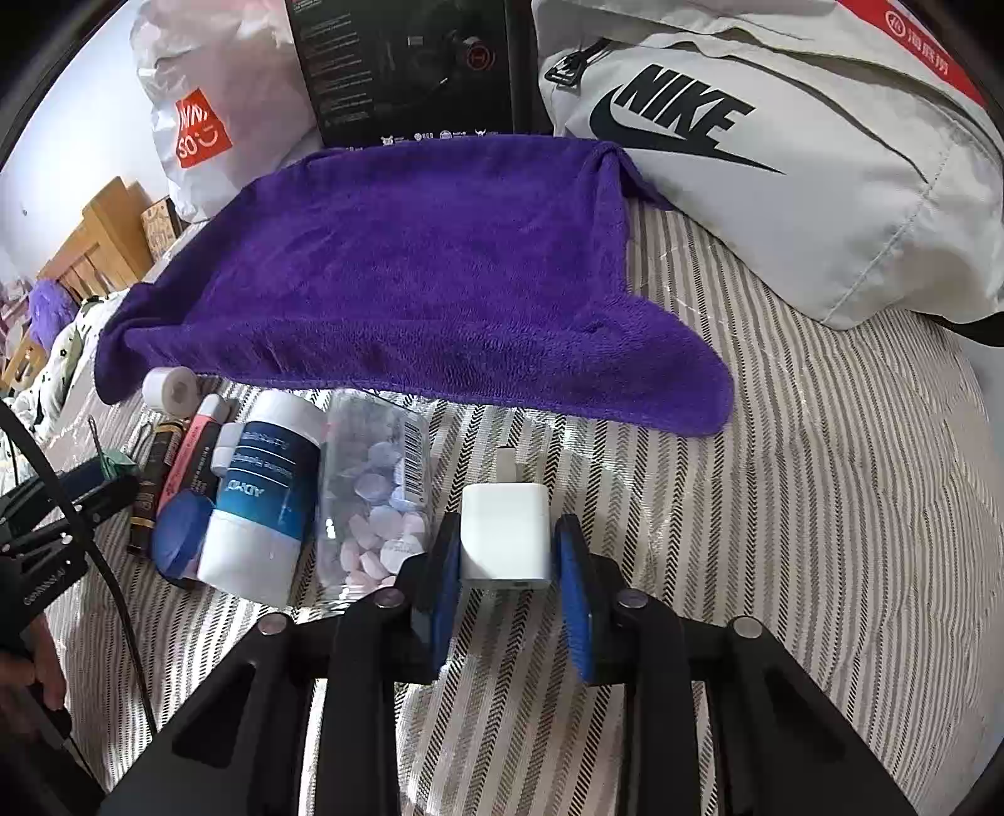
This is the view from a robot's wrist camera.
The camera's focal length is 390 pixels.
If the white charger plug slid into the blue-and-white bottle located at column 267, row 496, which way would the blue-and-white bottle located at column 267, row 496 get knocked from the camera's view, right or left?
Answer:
left
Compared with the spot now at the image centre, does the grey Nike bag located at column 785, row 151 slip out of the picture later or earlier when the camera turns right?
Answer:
later
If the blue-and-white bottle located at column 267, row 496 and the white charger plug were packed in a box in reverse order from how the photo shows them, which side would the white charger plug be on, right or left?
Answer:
left
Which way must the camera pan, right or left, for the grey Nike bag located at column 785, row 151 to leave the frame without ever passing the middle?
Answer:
left
